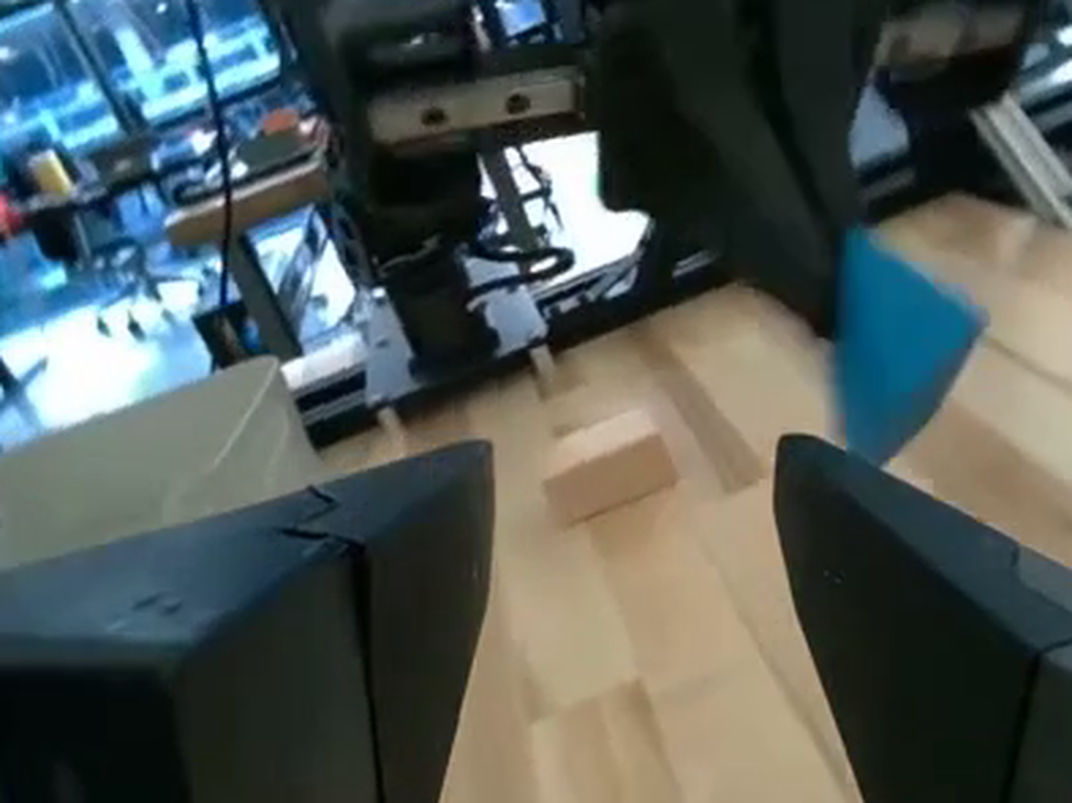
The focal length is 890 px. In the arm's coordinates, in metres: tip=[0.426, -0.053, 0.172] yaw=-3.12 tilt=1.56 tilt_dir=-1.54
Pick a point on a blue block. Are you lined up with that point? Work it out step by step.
Blue block: pixel (901, 344)
Going straight down, the gripper lands: below the picture
Gap right in the picture: about 0.049 m
Gap up in the picture: about 0.051 m
Picture right, in the arm's axes = (cos(yaw), sin(yaw)) = (cos(-3.12), sin(-3.12)) = (-1.000, -0.022)
Picture up, in the arm's axes = (-sin(yaw), cos(yaw)) = (0.022, -1.000)
Move = gap right * picture right + gap up * picture up = 0.049 * (-1.000, -0.022) + 0.051 * (0.022, -1.000) = (-0.048, -0.052) m
New position = tip + move = (0.426, -0.053) + (-0.048, -0.052) = (0.378, -0.105) m
Distance to move = sqrt((-0.048)^2 + (-0.052)^2) = 0.071 m
Lined up (within 0.02 m)? 0.071 >= 0.02, so no
